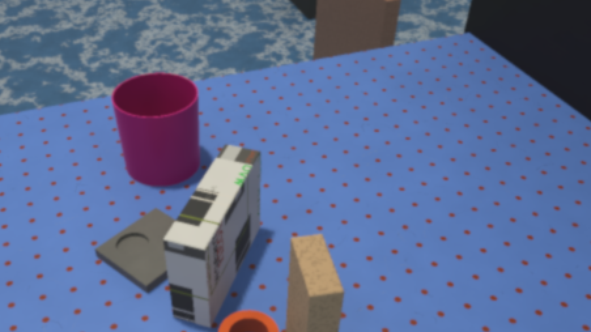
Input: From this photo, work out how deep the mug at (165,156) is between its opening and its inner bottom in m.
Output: 0.081
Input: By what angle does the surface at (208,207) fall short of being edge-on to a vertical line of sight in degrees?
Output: 90
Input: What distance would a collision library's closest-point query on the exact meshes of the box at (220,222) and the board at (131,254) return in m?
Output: 0.004
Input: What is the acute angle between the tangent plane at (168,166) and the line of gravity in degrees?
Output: 2
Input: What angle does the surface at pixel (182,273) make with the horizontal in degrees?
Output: 90
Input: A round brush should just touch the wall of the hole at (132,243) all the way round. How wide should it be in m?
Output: 0.031
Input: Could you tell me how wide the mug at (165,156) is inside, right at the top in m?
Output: 0.084
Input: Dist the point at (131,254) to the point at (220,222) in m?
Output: 0.133
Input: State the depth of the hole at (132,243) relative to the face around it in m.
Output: 0.005
